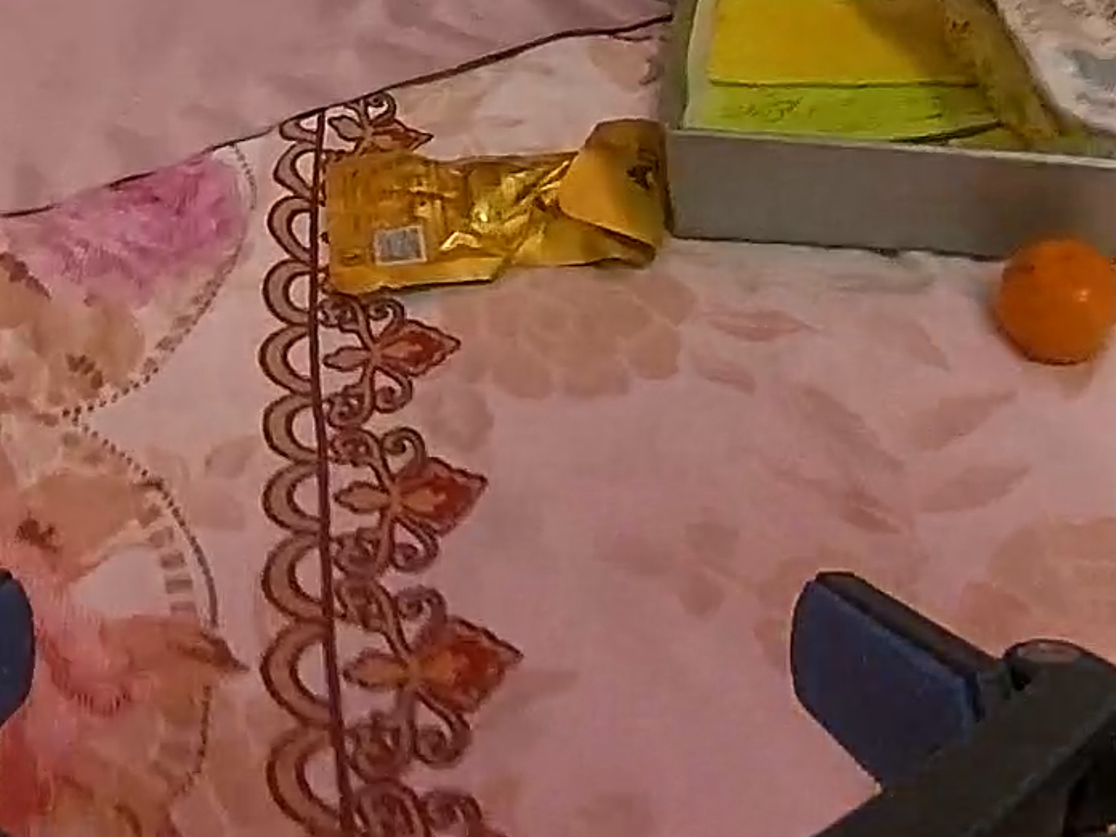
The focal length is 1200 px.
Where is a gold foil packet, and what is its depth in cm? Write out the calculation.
Location: (409, 218)
Endpoints: (326, 225), (663, 188)
Size in the image = √((663 - 326)² + (225 - 188)²) = 339 px
Actual size ≈ 9.7 cm
Depth = focal length × actual size / size in the image = 1200 × 9.7 / 339 = 34.3 cm
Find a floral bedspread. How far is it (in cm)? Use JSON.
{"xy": [409, 602], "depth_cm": 24.3}
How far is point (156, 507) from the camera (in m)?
0.272
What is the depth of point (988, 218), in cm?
29.9
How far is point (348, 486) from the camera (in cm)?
27.1
